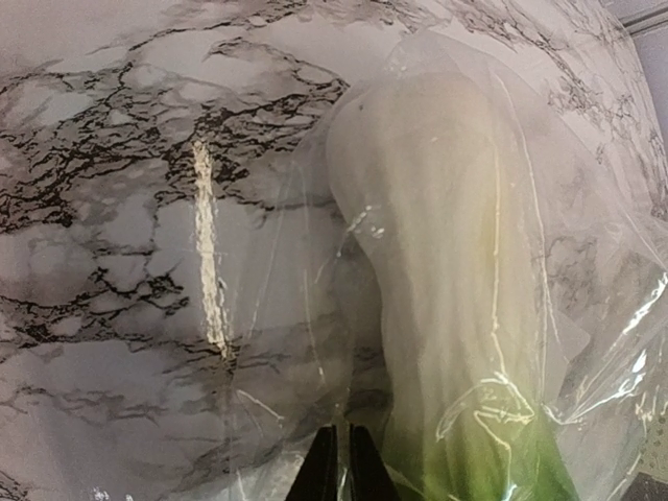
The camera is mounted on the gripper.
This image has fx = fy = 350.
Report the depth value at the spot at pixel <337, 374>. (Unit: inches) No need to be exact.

5 inches.

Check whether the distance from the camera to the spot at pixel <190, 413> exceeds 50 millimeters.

Yep.

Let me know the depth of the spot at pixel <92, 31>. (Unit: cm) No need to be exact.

It's 8 centimeters away.

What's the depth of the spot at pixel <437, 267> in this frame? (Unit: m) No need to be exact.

0.13 meters from the camera.

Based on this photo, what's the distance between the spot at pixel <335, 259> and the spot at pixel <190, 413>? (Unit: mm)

Just about 68 millimeters.

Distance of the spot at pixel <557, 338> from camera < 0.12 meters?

Nope.

